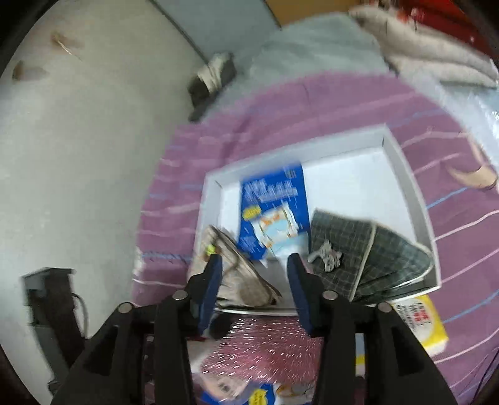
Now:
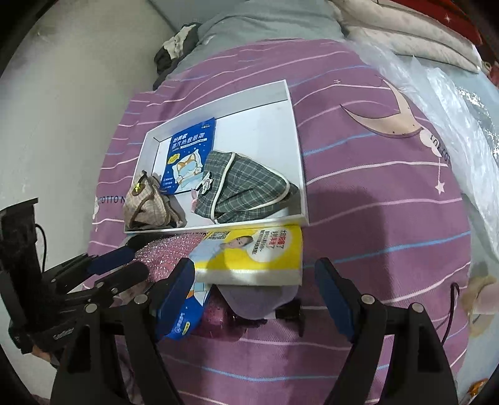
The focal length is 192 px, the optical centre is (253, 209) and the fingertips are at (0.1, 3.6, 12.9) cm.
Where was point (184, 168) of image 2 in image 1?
[270, 226]
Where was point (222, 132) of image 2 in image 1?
[313, 183]
